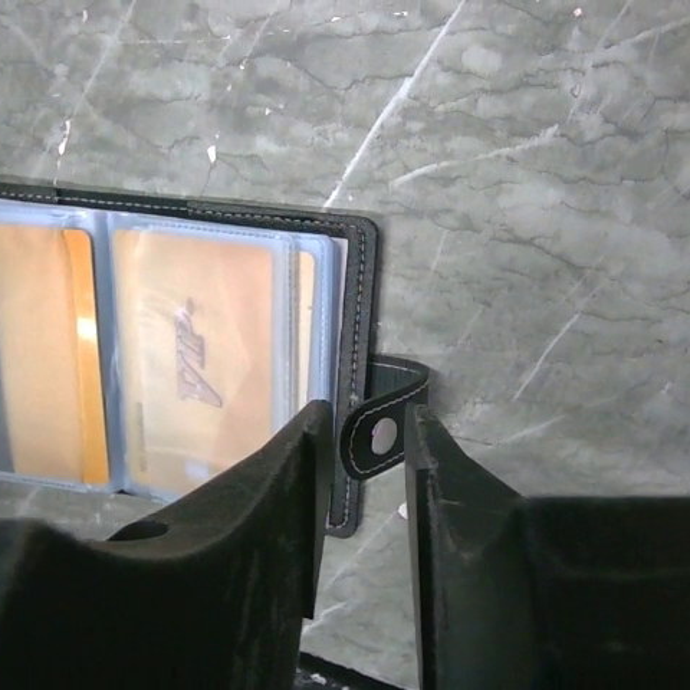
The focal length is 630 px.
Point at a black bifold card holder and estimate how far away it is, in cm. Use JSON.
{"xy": [137, 324], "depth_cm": 19.4}
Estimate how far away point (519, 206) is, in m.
0.169
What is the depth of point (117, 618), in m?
0.046
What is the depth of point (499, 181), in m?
0.169
